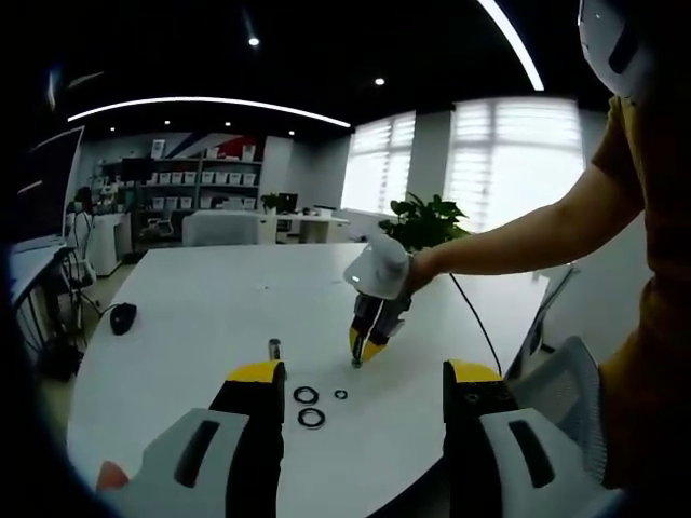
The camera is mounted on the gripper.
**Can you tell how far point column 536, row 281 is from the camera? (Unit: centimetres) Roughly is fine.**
126 cm

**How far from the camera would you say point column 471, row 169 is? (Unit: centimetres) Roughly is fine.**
223 cm

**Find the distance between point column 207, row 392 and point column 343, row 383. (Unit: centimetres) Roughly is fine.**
21 cm

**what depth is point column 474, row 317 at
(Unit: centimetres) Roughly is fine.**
61 cm

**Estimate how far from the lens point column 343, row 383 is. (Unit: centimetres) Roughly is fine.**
32 cm

